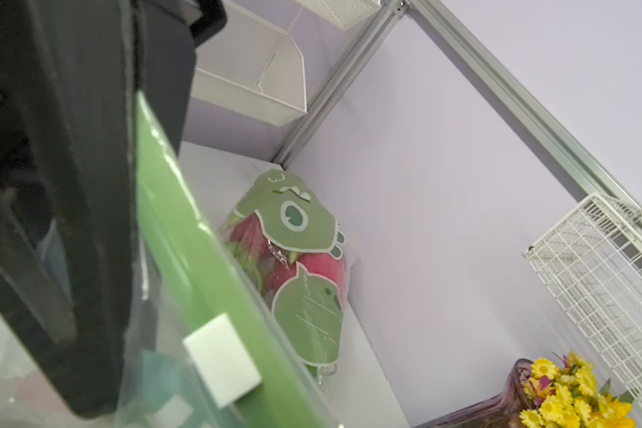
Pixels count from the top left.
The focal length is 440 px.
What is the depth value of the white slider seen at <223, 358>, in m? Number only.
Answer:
0.078
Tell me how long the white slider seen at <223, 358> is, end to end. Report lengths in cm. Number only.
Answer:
1.3
